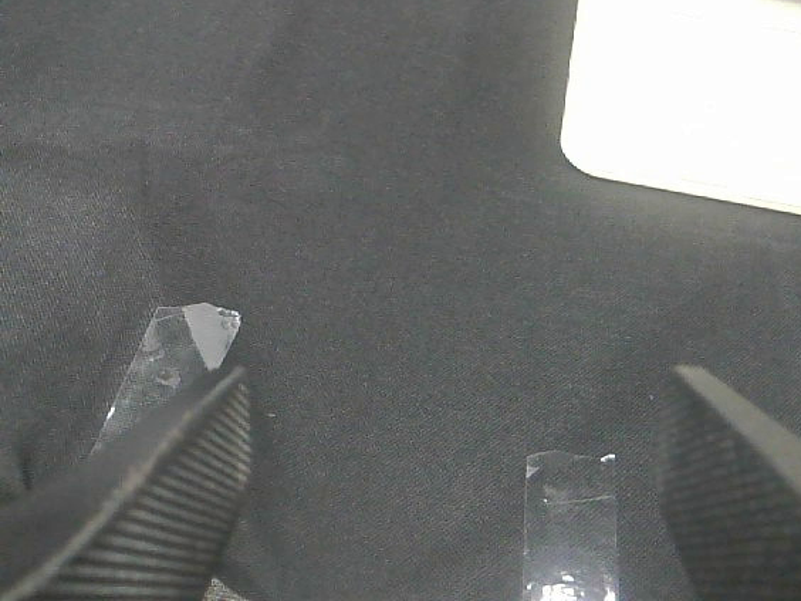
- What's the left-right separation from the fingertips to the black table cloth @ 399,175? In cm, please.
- Approximately 2.9 centimetres left.
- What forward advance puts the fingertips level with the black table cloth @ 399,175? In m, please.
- That'd be 0.356 metres.
